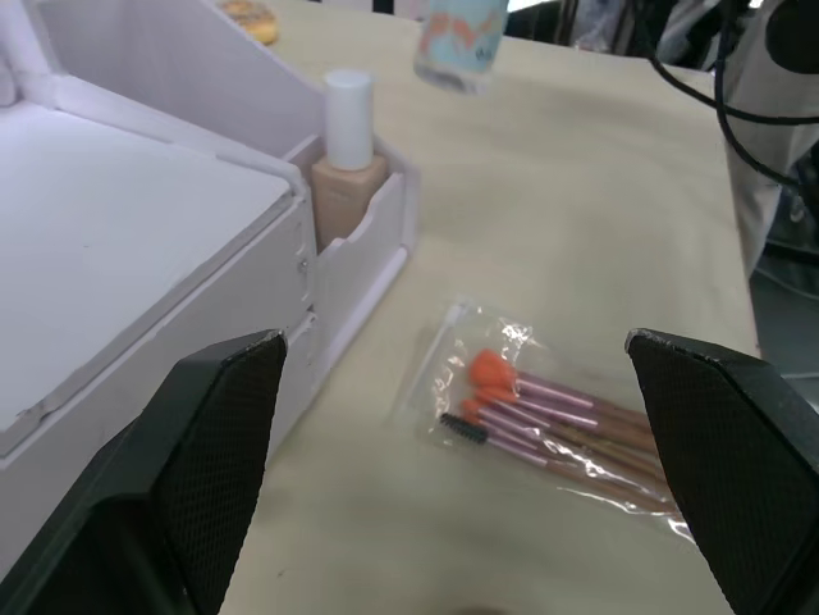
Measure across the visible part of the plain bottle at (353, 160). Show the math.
Actual size ~ 3.4 cm
Endpoints: (321, 160), (385, 160)
Size in pixels = 385 - 321 = 64 px
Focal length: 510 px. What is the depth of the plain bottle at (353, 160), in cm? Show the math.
Depth = focal length * actual size / size in pixels = 510 * 3.4 / 64 = 27.1 cm
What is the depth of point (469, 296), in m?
0.308
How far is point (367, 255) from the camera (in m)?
0.260
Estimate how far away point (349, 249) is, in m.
0.237
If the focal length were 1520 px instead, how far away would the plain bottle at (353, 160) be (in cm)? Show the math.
Depth = focal length * actual size / size in pixels = 1520 * 3.4 / 64 = 80.8 cm
